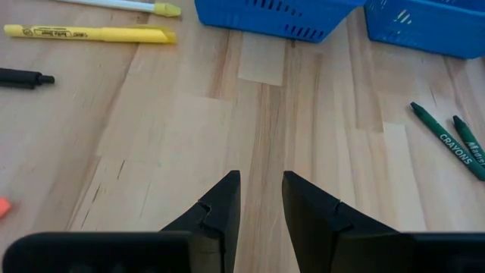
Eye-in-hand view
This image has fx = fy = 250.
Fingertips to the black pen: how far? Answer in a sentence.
The fingertips are 20 cm from the black pen.
